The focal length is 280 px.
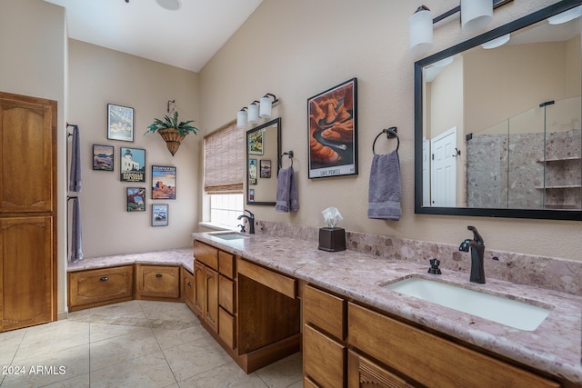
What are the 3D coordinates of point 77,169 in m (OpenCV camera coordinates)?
(-2.54, -0.29, 3.28)

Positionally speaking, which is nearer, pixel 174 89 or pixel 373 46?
pixel 373 46

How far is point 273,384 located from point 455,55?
2277 millimetres

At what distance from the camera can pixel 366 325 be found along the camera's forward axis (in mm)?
1014

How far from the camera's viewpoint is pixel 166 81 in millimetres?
4207

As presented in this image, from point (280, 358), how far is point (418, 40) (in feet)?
7.70

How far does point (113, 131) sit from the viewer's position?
374 cm

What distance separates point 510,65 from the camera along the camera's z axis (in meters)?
1.19

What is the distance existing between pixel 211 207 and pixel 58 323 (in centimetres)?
222

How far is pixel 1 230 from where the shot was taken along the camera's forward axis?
100 inches

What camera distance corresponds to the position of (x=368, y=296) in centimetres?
101

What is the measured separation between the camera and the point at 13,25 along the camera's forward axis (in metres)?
2.62

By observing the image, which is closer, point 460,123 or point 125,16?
point 460,123

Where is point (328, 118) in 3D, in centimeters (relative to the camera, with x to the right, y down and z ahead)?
(28, -57, 207)

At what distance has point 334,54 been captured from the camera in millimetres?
2057

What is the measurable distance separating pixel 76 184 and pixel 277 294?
2810 mm

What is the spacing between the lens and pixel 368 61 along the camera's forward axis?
1.80 m

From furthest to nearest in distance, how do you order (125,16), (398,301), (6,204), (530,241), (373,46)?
1. (125,16)
2. (6,204)
3. (373,46)
4. (530,241)
5. (398,301)

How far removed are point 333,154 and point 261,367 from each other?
169 centimetres

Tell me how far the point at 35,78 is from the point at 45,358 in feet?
8.35

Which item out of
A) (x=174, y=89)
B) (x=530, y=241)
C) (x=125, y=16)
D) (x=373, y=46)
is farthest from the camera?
(x=174, y=89)

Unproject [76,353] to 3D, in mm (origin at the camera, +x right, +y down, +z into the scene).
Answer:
(-1751, 1301, 2256)
